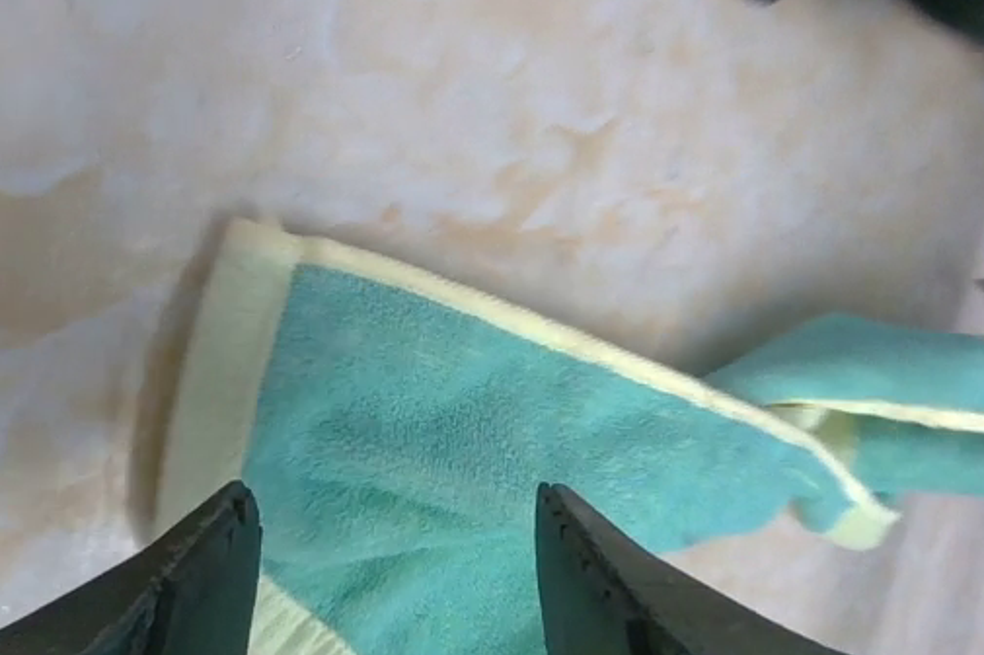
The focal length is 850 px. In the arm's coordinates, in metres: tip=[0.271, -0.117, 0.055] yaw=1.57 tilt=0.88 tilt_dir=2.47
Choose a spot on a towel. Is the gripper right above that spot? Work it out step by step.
Towel: at (384, 394)
Spot straight below the gripper: (279, 450)
Gap right in the image ≈ 0.026 m
Gap up in the image ≈ 0.009 m
Image right, in the arm's axes = (cos(yaw), sin(yaw)) = (cos(1.57), sin(1.57)) = (0.001, 1.000)
Image up, in the arm's axes = (-sin(yaw), cos(yaw)) = (-1.000, 0.001)
Move = gap right × image right + gap up × image up = 0.026 × (0.001, 1.000) + 0.009 × (-1.000, 0.001) = (-0.009, 0.026) m
New position = tip + move = (0.271, -0.117) + (-0.009, 0.026) = (0.262, -0.091) m
Distance to move = √((-0.009)² + 0.026²) = 0.028 m
Lined up (within 0.02 m)? 0.028 ≥ 0.02, so no
